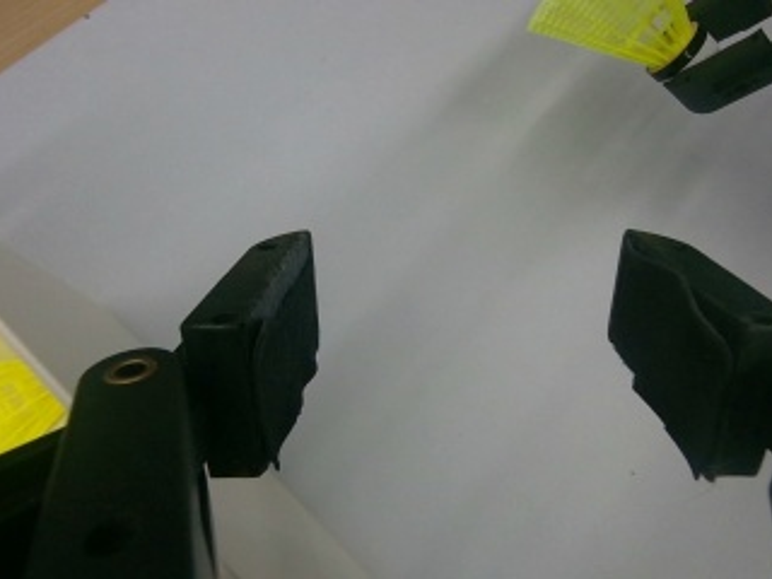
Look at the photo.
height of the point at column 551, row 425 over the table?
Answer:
Around 0.0 centimetres
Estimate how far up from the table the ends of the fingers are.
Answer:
Around 14.7 centimetres
